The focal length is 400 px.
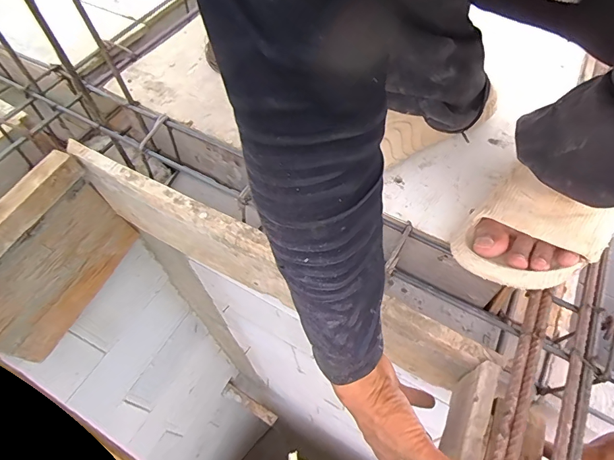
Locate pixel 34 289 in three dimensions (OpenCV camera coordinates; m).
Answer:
(-0.426, 0.094, 0.645)

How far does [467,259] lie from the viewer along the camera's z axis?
15.80 inches

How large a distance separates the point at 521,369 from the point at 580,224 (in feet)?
0.51

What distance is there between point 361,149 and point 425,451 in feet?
0.81

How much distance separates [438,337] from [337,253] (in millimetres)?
215

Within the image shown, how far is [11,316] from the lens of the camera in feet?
2.05

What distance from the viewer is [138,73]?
631 mm

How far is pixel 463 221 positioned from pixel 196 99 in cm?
41.7

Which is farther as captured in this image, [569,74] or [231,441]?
[231,441]

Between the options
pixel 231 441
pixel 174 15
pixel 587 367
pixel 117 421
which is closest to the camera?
pixel 587 367

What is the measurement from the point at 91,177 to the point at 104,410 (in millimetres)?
692

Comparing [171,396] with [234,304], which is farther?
[171,396]

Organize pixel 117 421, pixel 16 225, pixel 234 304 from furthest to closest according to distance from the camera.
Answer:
pixel 117 421 > pixel 234 304 > pixel 16 225

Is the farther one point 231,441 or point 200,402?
point 231,441

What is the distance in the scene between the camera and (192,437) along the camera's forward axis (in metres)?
1.67

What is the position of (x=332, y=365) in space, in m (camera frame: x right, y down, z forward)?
(0.021, 0.108, 0.315)

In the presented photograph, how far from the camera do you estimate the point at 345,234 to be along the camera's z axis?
0.26 metres

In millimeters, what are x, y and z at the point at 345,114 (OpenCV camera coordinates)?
(22, -64, 217)

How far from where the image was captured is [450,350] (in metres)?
0.41

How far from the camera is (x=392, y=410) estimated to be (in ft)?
1.08

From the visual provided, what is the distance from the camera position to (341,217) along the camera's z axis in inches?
9.82

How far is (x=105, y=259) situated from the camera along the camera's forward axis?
755 mm

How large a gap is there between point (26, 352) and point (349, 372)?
2.006 feet
